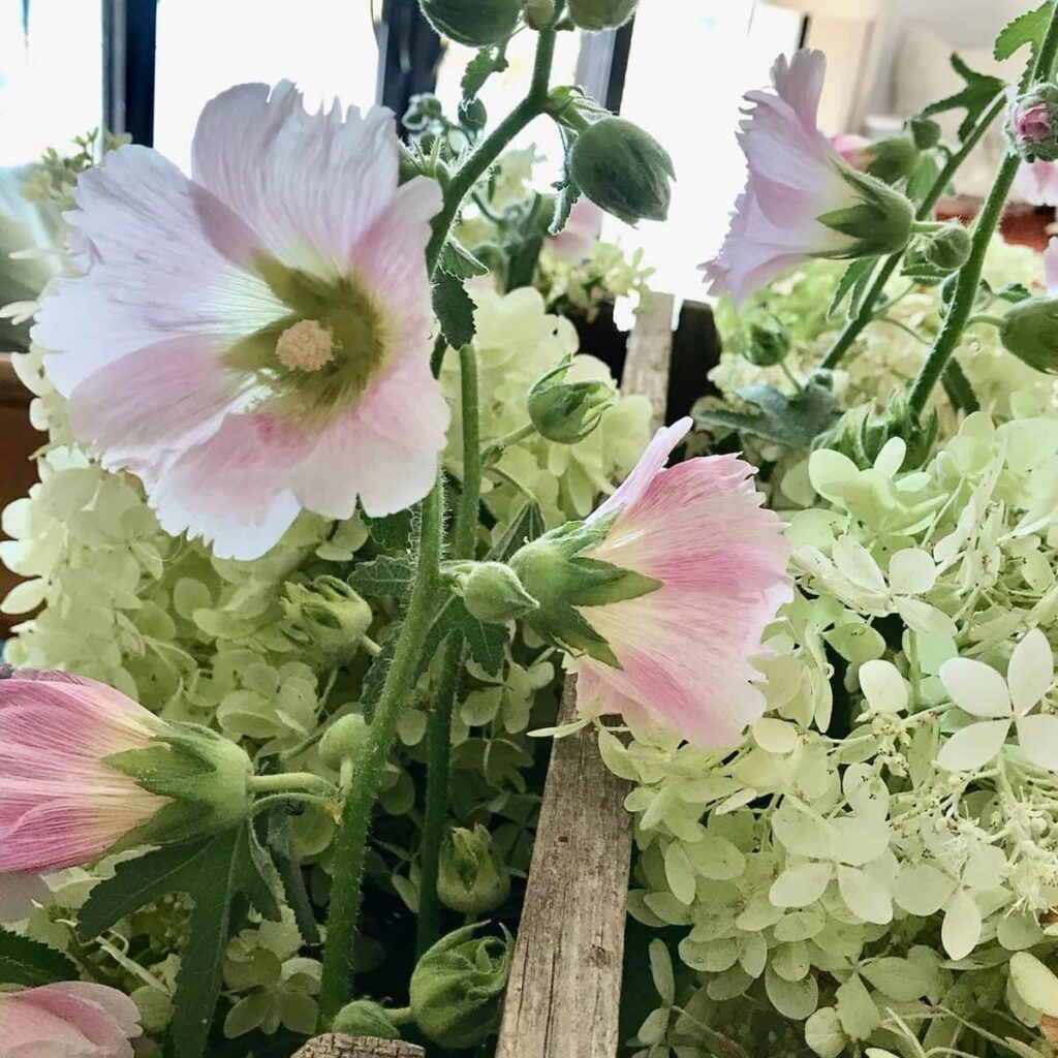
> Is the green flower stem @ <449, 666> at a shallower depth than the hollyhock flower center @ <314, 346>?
no
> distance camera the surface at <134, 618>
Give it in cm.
Its depth is about 42.4cm.
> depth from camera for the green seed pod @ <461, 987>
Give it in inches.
Its depth is about 13.2in.
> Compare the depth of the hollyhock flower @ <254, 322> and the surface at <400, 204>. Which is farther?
I think the hollyhock flower @ <254, 322>.
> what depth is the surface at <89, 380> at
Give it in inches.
Looks like 12.5in.
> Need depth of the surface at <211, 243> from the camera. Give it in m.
Estimated at 0.315m.
